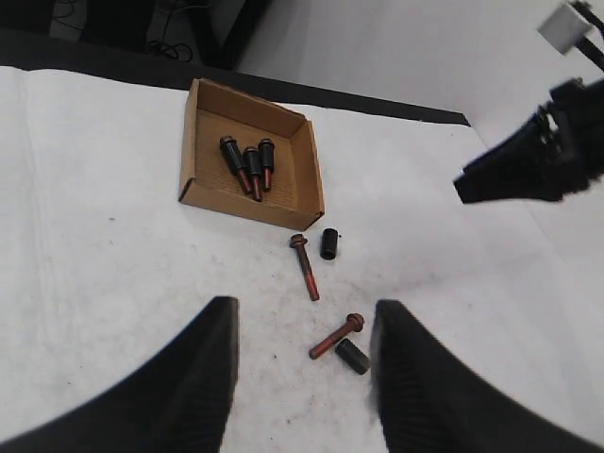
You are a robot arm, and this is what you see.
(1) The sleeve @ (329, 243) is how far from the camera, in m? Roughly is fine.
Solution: 0.52 m
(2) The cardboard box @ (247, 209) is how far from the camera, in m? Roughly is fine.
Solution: 0.49 m
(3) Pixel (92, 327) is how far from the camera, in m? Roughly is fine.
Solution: 0.36 m
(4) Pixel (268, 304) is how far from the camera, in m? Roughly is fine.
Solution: 0.45 m
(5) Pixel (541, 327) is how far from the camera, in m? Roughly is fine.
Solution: 0.65 m
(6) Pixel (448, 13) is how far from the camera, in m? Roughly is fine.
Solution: 0.96 m
